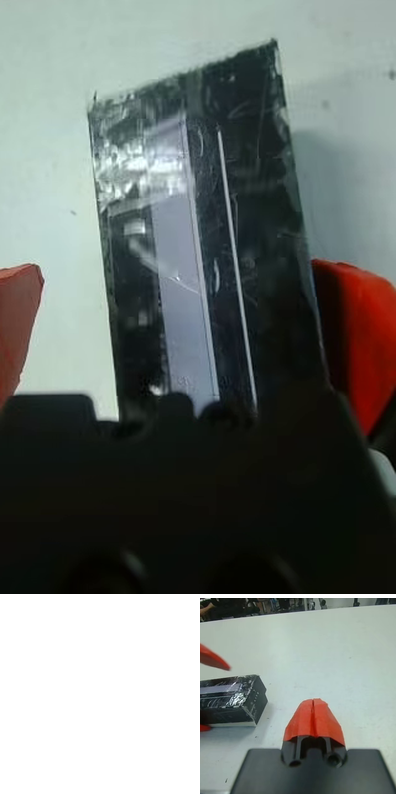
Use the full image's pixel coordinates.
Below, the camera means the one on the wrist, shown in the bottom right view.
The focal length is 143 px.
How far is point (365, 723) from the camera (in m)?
0.14
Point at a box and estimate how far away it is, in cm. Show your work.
Location: (221, 723)
Edges: (212, 679), (212, 727)
Size in the image = 727 − 679 = 48 px
Real size ≈ 5.4 cm
Distance from the camera = focal length × real size ÷ size in the image = 143 × 5.4 ÷ 48 = 16.1 cm
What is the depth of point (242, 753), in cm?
13.1
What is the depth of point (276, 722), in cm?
15.2
